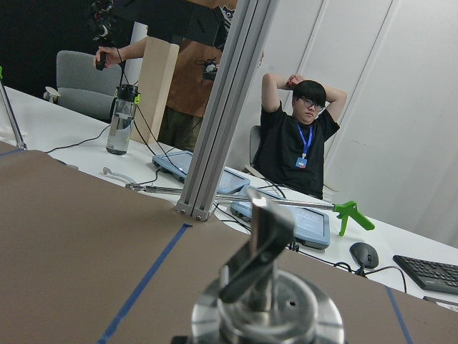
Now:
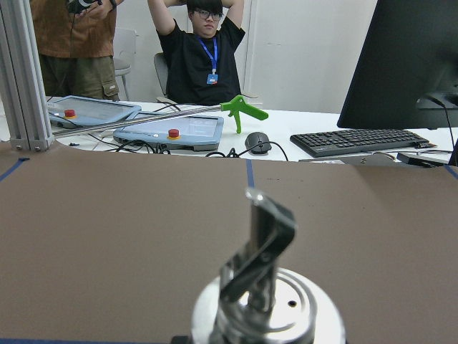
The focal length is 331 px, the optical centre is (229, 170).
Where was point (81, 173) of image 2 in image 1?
hidden
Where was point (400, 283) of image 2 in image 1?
out of view
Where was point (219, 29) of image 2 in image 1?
[316, 118]
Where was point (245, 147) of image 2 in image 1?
[351, 256]
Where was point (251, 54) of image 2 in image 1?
[335, 146]
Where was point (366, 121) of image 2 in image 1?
out of view
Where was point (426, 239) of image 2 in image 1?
out of view
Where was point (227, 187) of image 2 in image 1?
[379, 318]
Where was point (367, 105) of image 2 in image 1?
out of view
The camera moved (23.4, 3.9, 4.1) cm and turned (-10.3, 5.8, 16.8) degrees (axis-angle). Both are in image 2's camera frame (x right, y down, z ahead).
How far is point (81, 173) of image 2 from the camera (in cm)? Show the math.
In image 1: hidden, so can't triangulate
Depth ≈ 55.2 cm
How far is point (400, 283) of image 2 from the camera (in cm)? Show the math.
In image 1: out of view, so can't triangulate
Depth ≈ 38.0 cm
